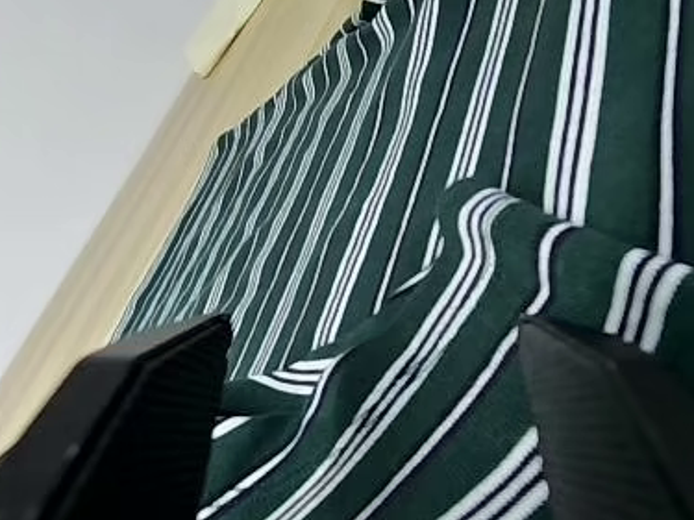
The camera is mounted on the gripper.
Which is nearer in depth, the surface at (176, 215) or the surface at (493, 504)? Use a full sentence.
Between the surface at (176, 215) and the surface at (493, 504), the lens is nearest to the surface at (493, 504).
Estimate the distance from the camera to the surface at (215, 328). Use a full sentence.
The depth at the surface at (215, 328) is 9 cm.
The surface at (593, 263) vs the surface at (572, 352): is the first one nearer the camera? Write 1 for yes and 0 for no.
0
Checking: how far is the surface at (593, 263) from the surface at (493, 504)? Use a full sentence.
A straight line from the surface at (593, 263) to the surface at (493, 504) would be 5 cm long.
